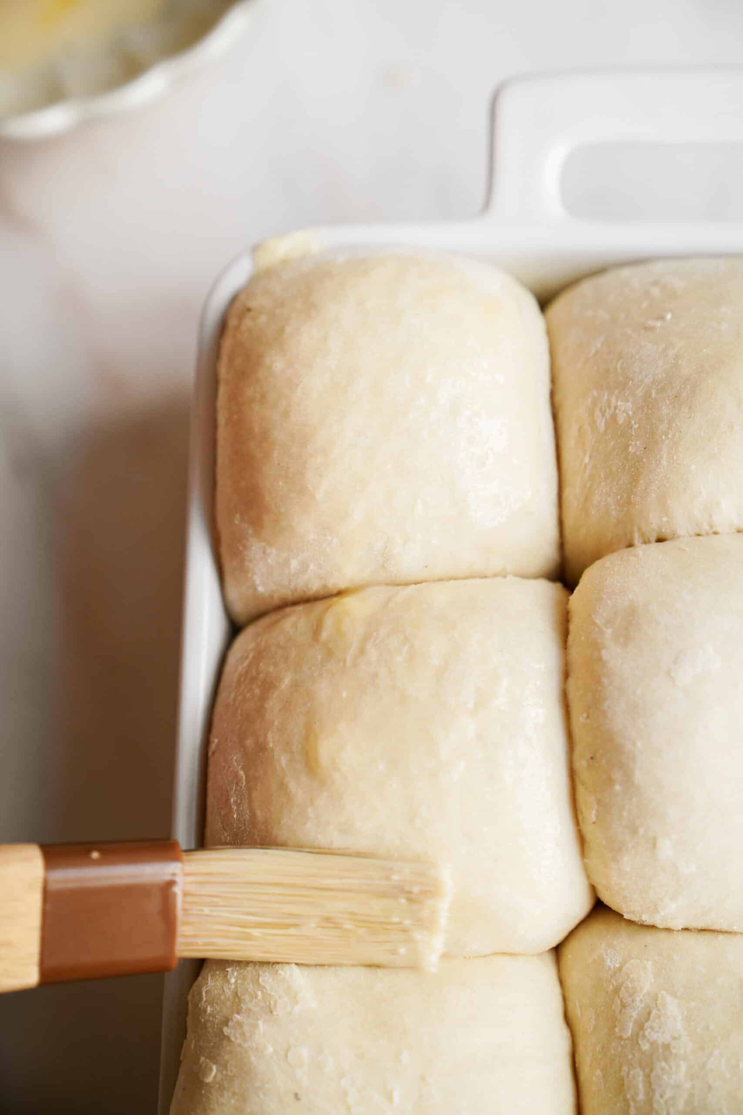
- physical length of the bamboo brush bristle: 1.9 inches.
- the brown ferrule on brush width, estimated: 1.1 inches.
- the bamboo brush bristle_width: 0.8 inches.
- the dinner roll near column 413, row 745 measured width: 3.0 inches.
